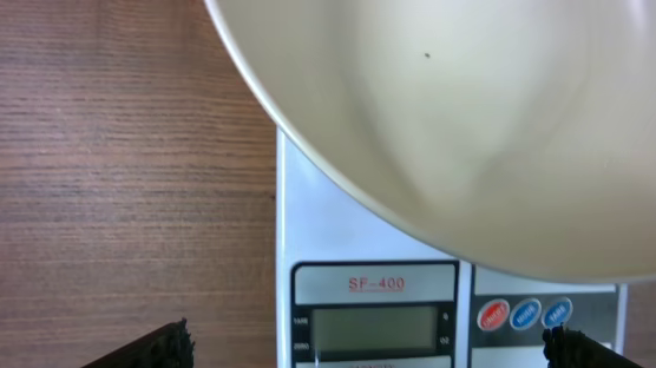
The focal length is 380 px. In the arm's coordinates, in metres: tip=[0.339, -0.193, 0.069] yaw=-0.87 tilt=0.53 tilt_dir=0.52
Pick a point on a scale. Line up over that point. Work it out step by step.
Scale: at (410, 326)
Going straight down, the gripper lands at: (360, 307)
Gap right in the image ≈ 0.021 m
Gap up in the image ≈ -0.008 m
Image right, in the arm's axes = (cos(yaw), sin(yaw)) = (cos(-0.87), sin(-0.87)) = (0.645, -0.764)
Image up, in the arm's axes = (-sin(yaw), cos(yaw)) = (0.764, 0.645)
Move = gap right × image right + gap up × image up = 0.021 × (0.645, -0.764) + (-0.008) × (0.764, 0.645) = (0.007, -0.021) m
Goal = tip + move = (0.339, -0.193) + (0.007, -0.021) = (0.346, -0.214) m
Length of the move = √(0.007² + (-0.021)²) = 0.022 m
Lined up before moving (within 0.02 m)? 0.022 ≥ 0.02, so no
